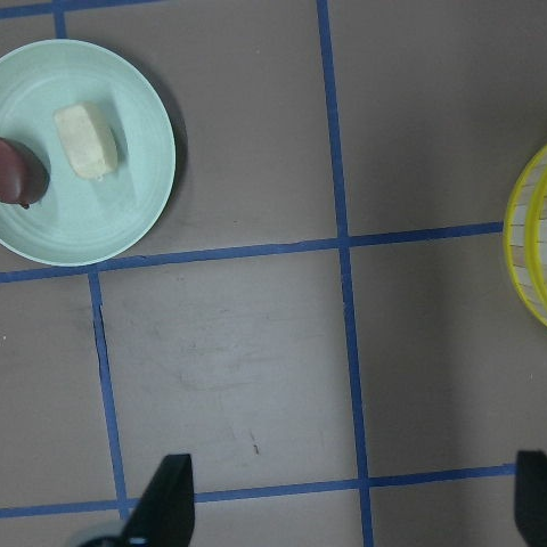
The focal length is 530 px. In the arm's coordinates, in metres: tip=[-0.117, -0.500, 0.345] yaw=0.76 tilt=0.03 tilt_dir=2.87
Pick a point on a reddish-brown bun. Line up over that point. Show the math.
Reddish-brown bun: at (7, 171)
Where the gripper would land: (327, 305)
Error right in the image ≈ -0.278 m
Error up in the image ≈ 0.125 m
Image right, in the arm's axes = (cos(yaw), sin(yaw)) = (cos(0.76), sin(0.76)) = (0.725, 0.689)
Image up, in the arm's axes = (-sin(yaw), cos(yaw)) = (-0.689, 0.725)
Move = error right · image right + error up · image up = -0.278 · (0.725, 0.689) + 0.125 · (-0.689, 0.725) = (-0.288, -0.101) m
New position = tip + move = (-0.117, -0.500) + (-0.288, -0.101) = (-0.405, -0.601) m
Length of the move = √((-0.288)² + (-0.101)²) = 0.305 m
Lined up to begin with (within 0.02 m)? 0.305 ≥ 0.02, so no
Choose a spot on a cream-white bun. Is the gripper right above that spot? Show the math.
Cream-white bun: at (88, 139)
Where the gripper would land: (327, 305)
Error right in the image ≈ -0.204 m
Error up in the image ≈ 0.151 m
Image right, in the arm's axes = (cos(yaw), sin(yaw)) = (cos(0.76), sin(0.76)) = (0.725, 0.689)
Image up, in the arm's axes = (-sin(yaw), cos(yaw)) = (-0.689, 0.725)
Move = error right · image right + error up · image up = -0.204 · (0.725, 0.689) + 0.151 · (-0.689, 0.725) = (-0.252, -0.031) m
New position = tip + move = (-0.117, -0.500) + (-0.252, -0.031) = (-0.369, -0.531) m
Length of the move = √((-0.252)² + (-0.031)²) = 0.254 m
Lined up (within 0.02 m)? 0.254 ≥ 0.02, so no
